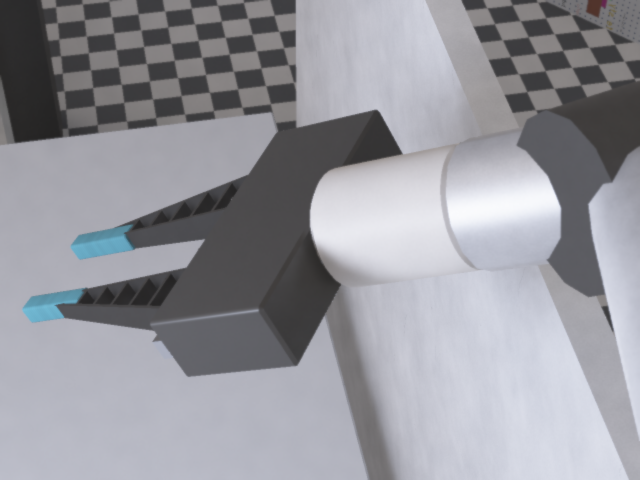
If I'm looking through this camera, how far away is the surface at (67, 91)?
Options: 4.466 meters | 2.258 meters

2.258 meters

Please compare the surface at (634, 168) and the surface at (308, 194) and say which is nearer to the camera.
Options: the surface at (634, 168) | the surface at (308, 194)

the surface at (634, 168)

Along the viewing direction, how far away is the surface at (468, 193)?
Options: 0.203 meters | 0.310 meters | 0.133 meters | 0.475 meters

0.475 meters

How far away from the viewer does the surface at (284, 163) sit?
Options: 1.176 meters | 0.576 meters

0.576 meters

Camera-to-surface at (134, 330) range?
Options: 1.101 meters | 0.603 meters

1.101 meters

